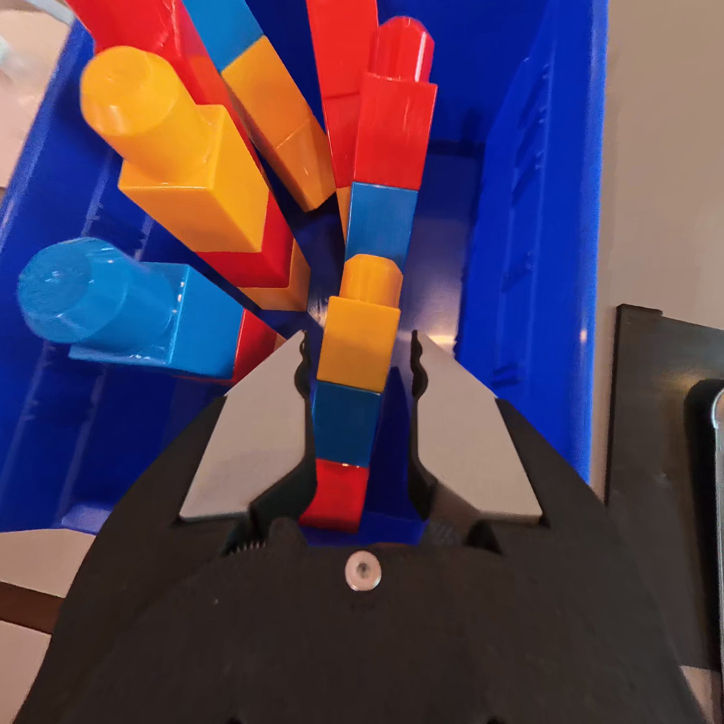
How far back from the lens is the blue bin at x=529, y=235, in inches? 5.2 inches or so.
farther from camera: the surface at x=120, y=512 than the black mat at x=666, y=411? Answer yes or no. no
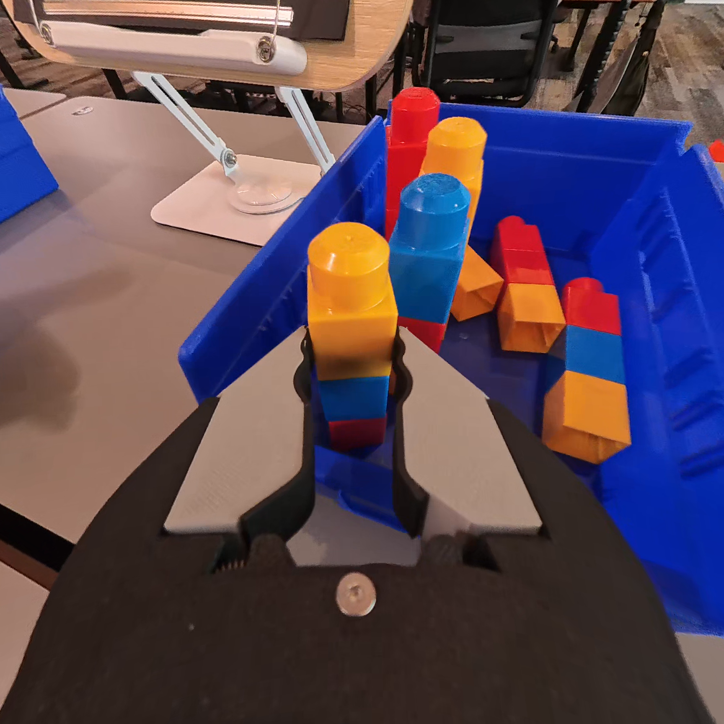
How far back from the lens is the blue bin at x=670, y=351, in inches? 7.0 inches or so.
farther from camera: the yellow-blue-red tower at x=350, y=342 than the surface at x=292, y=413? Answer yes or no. yes
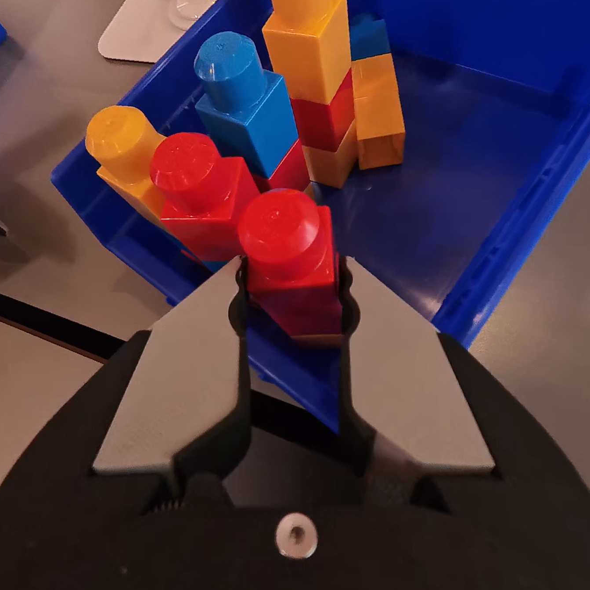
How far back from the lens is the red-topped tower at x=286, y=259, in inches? 4.4 inches or so.
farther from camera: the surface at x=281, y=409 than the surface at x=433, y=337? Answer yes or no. yes
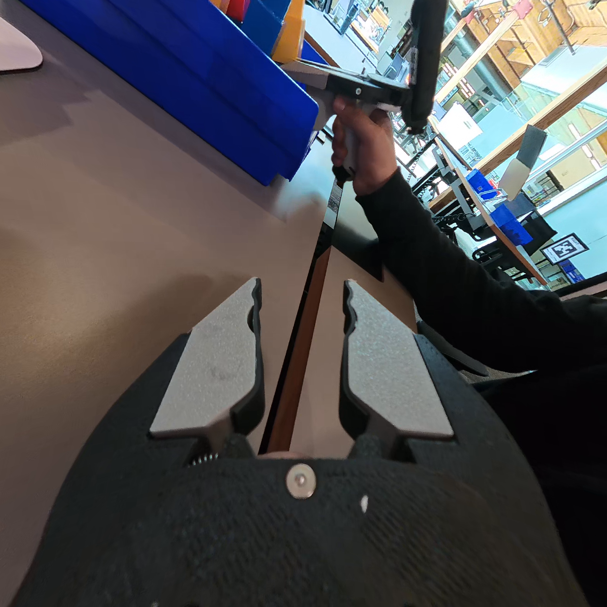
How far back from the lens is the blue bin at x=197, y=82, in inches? 9.3 inches or so.
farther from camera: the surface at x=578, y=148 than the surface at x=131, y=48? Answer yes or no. yes
